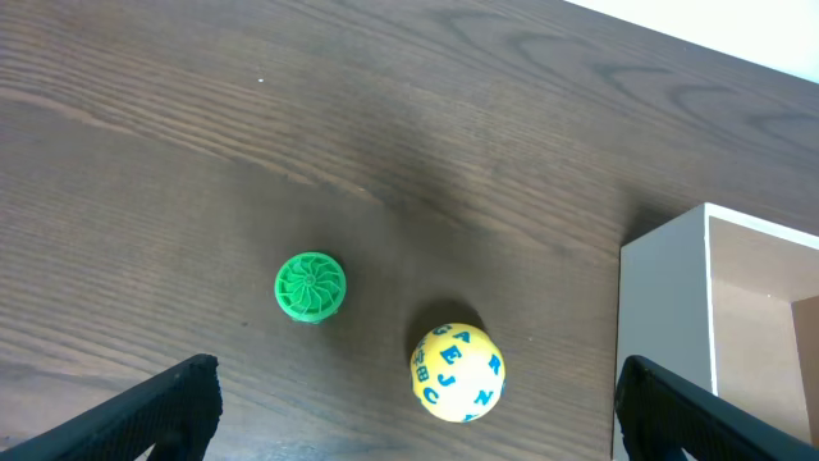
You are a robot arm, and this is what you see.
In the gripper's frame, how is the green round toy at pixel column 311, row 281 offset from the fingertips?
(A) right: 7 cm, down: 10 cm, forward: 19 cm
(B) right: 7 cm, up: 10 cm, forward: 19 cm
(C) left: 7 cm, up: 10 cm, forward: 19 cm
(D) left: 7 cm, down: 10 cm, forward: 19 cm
(D)
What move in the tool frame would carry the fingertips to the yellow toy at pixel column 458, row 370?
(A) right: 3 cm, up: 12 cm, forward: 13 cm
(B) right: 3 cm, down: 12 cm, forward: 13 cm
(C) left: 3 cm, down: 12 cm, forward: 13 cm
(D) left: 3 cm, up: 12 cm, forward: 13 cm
(B)
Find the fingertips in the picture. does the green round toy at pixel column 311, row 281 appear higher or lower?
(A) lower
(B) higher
(B)
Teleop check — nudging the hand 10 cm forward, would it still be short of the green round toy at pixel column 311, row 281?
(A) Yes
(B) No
(A)
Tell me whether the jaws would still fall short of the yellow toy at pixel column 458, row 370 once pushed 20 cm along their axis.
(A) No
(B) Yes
(A)
